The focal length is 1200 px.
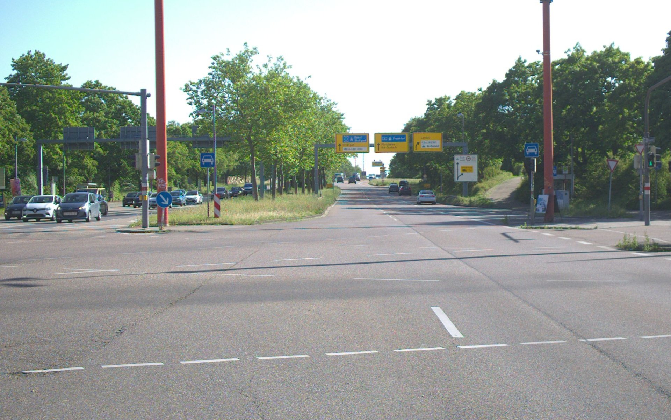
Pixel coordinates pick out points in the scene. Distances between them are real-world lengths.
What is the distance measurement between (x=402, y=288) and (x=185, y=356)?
766 centimetres

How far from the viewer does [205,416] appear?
27.3ft

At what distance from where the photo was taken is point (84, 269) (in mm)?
22516

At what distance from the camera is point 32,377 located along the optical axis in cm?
1016

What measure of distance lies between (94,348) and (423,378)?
139 inches

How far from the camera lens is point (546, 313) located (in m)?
15.0

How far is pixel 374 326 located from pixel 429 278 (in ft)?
22.5

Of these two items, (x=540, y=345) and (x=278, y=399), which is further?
(x=540, y=345)

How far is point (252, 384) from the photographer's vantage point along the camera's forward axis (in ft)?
31.7

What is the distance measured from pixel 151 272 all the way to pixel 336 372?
11.9m

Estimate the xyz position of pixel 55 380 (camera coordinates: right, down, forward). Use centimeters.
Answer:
(-227, 142, 980)

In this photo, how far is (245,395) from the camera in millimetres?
9215

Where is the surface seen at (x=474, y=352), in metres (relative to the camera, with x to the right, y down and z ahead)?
(1.37, 1.42, 11.68)

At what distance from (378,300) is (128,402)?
789 cm

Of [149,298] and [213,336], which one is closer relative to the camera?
[213,336]

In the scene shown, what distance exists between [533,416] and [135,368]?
12.5ft

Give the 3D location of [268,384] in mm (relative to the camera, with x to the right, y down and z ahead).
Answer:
(-522, 1439, 9718)

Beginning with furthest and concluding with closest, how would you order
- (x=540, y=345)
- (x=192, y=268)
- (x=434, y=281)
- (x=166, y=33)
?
(x=166, y=33)
(x=192, y=268)
(x=434, y=281)
(x=540, y=345)

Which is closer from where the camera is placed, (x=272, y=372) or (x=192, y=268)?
(x=272, y=372)

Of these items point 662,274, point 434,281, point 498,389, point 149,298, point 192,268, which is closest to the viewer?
point 498,389

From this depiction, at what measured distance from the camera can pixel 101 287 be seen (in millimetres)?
18448

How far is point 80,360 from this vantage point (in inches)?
432

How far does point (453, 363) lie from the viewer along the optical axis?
10.8 m
